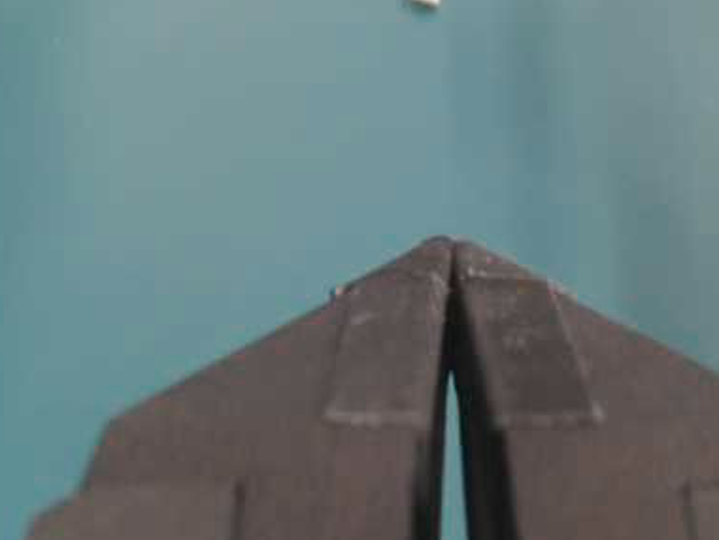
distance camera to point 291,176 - 439 mm
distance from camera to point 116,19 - 472 mm
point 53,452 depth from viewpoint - 394 mm
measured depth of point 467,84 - 454 mm
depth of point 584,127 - 442 mm
